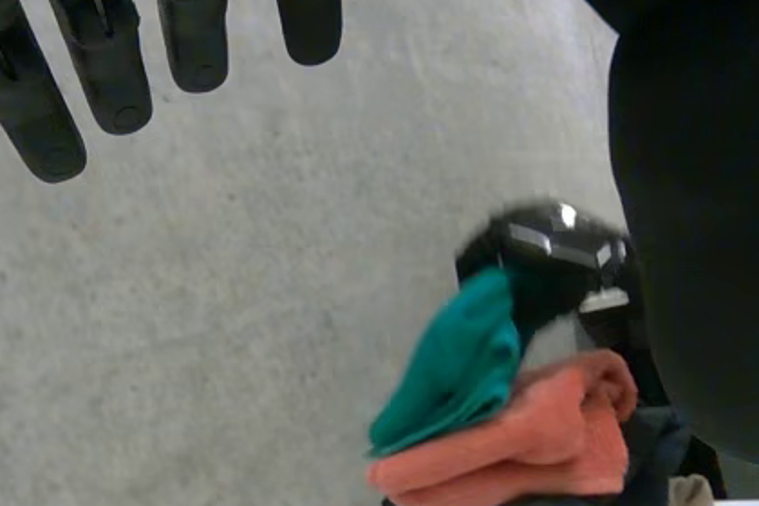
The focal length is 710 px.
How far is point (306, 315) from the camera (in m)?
1.004
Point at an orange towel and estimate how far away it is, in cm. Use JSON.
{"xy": [555, 441], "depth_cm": 54.3}
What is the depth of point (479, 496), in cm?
59.3
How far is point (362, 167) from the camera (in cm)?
116.9
